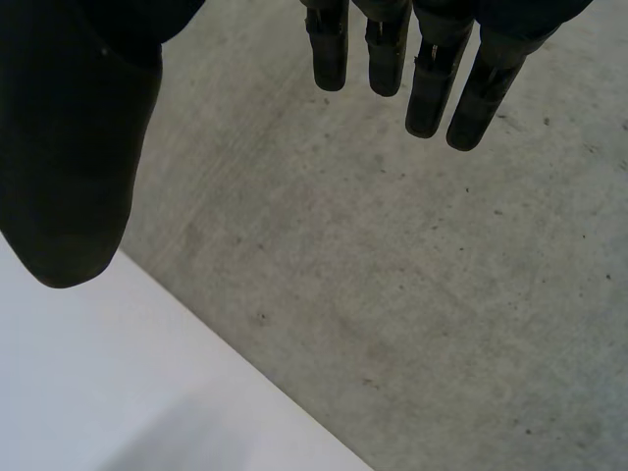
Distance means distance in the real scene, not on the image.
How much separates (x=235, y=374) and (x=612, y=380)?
1.854ft

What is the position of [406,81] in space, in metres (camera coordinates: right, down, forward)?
(0.152, -0.237, 0.608)

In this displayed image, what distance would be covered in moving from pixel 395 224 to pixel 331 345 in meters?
0.226

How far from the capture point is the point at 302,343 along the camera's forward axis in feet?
2.122

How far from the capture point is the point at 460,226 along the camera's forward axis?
0.600m

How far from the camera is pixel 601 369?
56.9cm

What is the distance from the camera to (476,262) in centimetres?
59.7

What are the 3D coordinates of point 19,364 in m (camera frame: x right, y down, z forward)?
(-0.279, 0.127, 0.366)

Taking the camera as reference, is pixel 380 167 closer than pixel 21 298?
No

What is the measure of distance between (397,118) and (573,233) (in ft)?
1.035

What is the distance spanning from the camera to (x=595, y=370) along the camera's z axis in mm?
571

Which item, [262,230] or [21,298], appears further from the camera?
[262,230]

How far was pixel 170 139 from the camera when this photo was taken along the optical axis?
26.79 inches

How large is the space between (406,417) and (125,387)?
0.429 meters

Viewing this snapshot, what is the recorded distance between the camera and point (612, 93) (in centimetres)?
56.1

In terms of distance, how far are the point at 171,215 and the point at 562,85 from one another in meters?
0.660

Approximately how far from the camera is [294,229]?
2.116 ft

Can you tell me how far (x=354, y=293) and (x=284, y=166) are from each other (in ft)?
0.789

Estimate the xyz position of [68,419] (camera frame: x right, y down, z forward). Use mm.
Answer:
(-221, 171, 349)

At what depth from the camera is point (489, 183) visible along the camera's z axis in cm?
59.2
